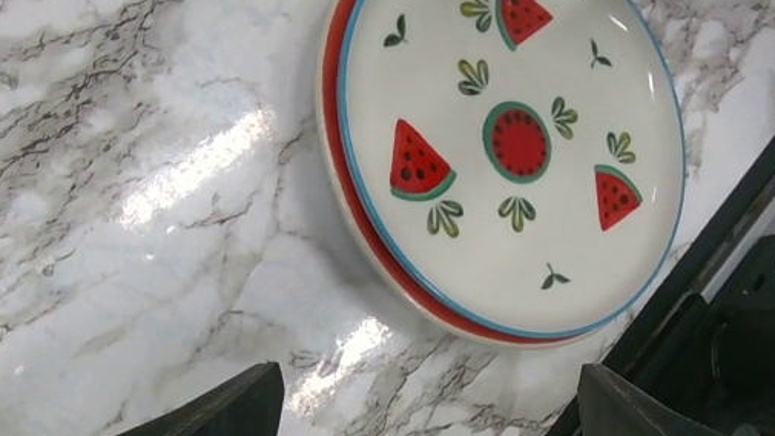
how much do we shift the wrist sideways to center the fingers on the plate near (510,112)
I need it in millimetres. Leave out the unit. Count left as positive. -34
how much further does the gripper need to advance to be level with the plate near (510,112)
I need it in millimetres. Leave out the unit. 187
